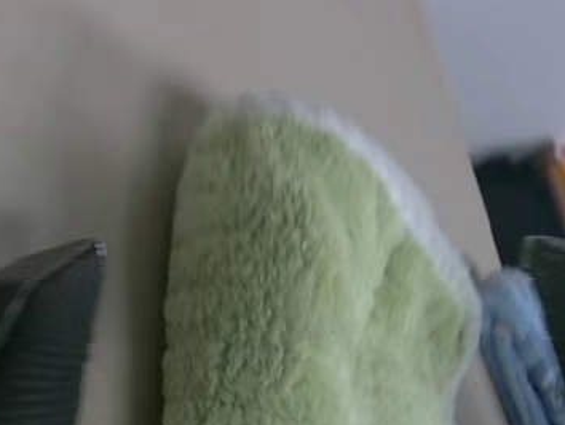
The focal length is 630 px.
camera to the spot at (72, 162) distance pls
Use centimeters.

13

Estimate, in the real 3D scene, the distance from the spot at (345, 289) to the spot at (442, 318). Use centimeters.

8

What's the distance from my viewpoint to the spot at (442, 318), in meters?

0.21

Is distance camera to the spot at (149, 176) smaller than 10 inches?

yes

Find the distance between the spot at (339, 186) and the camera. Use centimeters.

15

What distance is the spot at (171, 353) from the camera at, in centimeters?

13

